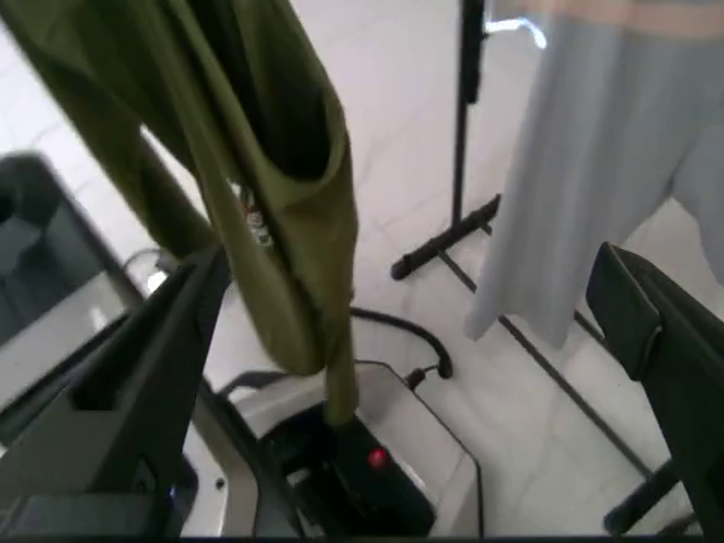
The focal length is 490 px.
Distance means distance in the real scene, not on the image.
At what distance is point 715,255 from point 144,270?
1.30 m

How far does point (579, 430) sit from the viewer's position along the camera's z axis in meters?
1.03

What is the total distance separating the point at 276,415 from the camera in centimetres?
87.5

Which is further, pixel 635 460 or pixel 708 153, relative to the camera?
pixel 635 460

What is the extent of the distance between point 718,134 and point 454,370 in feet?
2.42

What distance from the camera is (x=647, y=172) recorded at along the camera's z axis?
22.29 inches

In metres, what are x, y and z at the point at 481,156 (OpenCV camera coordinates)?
(0.354, -0.340, 1.420)

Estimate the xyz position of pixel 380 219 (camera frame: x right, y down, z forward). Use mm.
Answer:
(55, -146, 1357)

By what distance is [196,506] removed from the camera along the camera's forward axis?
0.34 metres

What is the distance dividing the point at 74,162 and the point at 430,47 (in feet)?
4.06

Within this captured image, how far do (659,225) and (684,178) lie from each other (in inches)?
29.83

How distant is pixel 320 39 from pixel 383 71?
30.2 cm

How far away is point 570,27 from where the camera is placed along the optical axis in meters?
0.41

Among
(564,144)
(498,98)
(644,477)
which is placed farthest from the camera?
(498,98)

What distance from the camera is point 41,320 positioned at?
0.41 metres

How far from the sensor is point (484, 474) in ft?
3.33

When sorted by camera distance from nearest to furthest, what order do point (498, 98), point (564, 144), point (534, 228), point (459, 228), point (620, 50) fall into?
point (620, 50) < point (564, 144) < point (534, 228) < point (459, 228) < point (498, 98)

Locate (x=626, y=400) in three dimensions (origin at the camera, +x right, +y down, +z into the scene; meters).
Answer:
(0.579, 0.281, 1.040)

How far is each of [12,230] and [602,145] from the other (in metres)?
0.59

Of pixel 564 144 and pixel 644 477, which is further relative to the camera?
pixel 644 477

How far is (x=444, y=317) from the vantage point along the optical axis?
1.19m

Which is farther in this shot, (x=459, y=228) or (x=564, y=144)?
(x=459, y=228)

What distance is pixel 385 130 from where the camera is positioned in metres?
1.51
